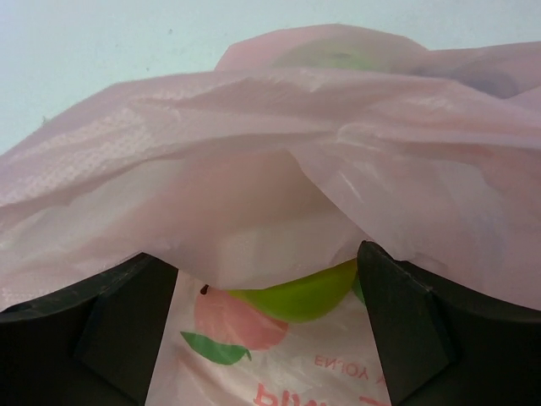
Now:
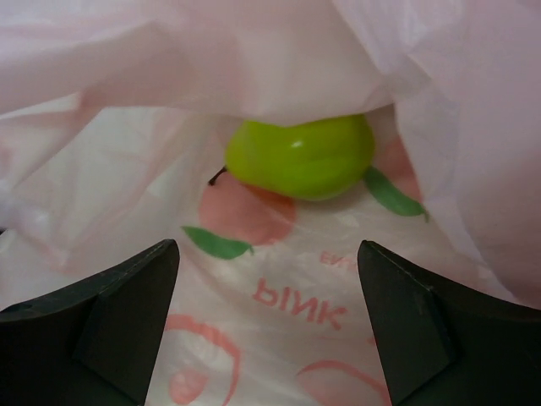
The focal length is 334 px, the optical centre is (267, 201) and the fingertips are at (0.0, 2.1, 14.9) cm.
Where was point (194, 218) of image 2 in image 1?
[191, 324]
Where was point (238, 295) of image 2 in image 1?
[239, 400]
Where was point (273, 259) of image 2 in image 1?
[270, 363]
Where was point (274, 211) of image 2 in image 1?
[266, 318]
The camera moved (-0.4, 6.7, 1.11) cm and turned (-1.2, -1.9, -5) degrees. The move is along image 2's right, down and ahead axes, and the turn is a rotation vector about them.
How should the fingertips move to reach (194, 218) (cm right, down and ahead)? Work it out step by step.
In image 1: (191, 324)
Lens distortion: small
With the camera's turn undone = (191, 324) rotated by (1.2, 1.9, 5) degrees = (193, 309)
Disparity in y = 309 − 218 = 91 px
Pixels from centre = 309 − 201 = 108 px
Depth = (focal length × move down − pixels from centre × move ahead) / disparity = (334 × 6.7 − 108 × 1.11) / 91 = (2237.8 − 119.88) / 91 = 2117.92 / 91 = 23.3 cm
Right of the camera = (x − centre x) × depth / focal length = (194 − 267) × 23.3 / 334 = -5.1 cm
Down from the camera = (y − centre y) × depth / focal length = (218 − 201) × 23.3 / 334 = 1.2 cm
From the fingertips = (right, down, depth) − fingertips = (-5.1, 1.2, 23.3) − (0.0, 2.1, 14.9) = (-5.1, -0.9, 8.4) cm
If I closed now, would that point be between the fingertips? no
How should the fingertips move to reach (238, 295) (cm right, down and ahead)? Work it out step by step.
In image 1: (239, 400)
Lens distortion: small
With the camera's turn undone = (239, 400) rotated by (1.2, 1.9, 5) degrees = (234, 387)
Disparity in y = 387 − 295 = 92 px
Pixels from centre = 387 − 201 = 186 px
Depth = (focal length × move down − pixels from centre × move ahead) / disparity = (334 × 6.7 − 186 × 1.11) / 92 = (2237.8 − 206.46) / 92 = 2031.34 / 92 = 22.1 cm
Right of the camera = (x − centre x) × depth / focal length = (238 − 267) × 22.1 / 334 = -1.9 cm
Down from the camera = (y − centre y) × depth / focal length = (295 − 201) × 22.1 / 334 = 6.2 cm
From the fingertips = (right, down, depth) − fingertips = (-1.9, 6.2, 22.1) − (0.0, 2.1, 14.9) = (-1.9, 4.1, 7.2) cm
If I closed now, would that point be between the fingertips? no
